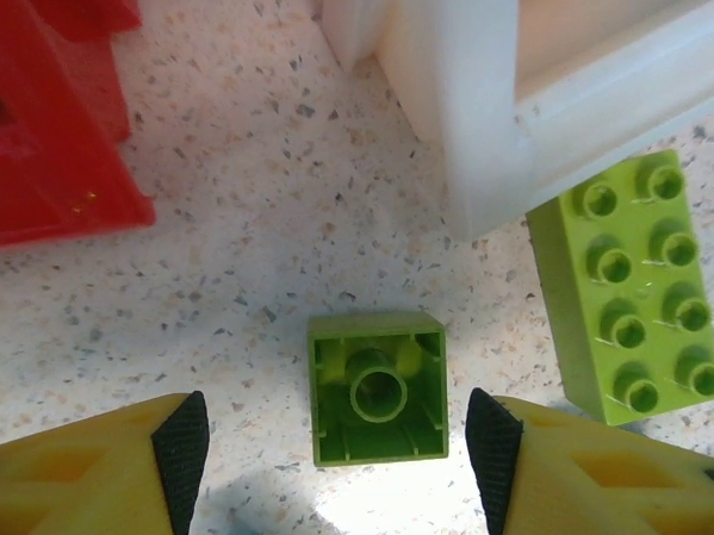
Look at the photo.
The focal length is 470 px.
Suppose the picture is reflected across a vertical line. Would the small green lego at (377, 389) then sit to the left or right of the long green lego at (628, 282)?
Answer: right
With sorted(objs, key=lambda o: o.x), would the long green lego at (628, 282) appear after or before a detection at the image's centre column?
Answer: after
